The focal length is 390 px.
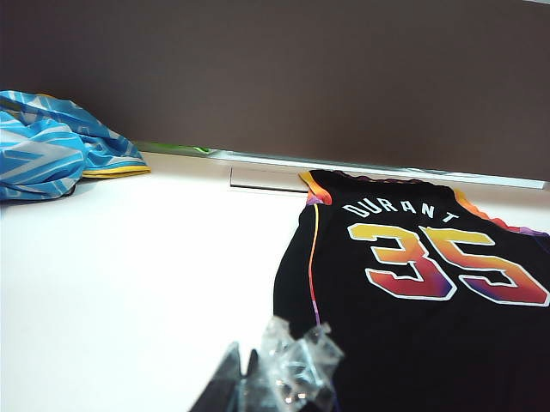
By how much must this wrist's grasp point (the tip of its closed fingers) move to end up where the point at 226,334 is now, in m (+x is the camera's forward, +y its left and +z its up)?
(0.247, 0.040, -0.074)

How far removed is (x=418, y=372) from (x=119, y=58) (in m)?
0.63

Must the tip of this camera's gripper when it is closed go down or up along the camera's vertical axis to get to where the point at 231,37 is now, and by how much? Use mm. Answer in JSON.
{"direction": "up", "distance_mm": 318}

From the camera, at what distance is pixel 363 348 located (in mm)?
343

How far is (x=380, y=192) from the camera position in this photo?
0.70 meters

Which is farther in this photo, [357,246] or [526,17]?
[526,17]

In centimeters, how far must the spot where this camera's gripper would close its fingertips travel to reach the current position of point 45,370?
26.4

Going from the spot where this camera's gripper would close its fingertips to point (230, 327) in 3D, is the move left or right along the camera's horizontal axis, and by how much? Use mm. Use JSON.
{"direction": "left", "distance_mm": 37}

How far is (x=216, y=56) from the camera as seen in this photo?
659 mm

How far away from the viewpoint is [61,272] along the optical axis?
0.39 m

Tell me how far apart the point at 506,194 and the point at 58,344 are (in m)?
0.80

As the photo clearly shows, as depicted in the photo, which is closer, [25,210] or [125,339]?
[125,339]

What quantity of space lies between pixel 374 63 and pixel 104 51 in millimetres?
454

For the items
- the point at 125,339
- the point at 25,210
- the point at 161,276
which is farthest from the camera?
the point at 25,210

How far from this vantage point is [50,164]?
509 mm

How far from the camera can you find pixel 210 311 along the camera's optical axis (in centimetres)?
36.6

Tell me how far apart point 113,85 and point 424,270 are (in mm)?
577

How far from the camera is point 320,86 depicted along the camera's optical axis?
69.7 centimetres

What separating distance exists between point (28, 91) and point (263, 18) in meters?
0.41

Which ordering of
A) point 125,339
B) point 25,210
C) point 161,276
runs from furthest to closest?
point 25,210, point 161,276, point 125,339

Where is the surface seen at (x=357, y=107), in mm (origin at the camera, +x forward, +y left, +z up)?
(722, -140, 184)

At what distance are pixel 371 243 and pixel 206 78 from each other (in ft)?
1.31

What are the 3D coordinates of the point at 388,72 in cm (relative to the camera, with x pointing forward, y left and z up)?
(69.3, -18.7, 23.9)

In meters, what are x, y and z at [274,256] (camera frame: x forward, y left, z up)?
(0.466, 0.009, -0.059)

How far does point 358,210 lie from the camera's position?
61.8cm

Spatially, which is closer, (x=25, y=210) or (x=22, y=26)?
(x=25, y=210)

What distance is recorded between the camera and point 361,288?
42.3cm
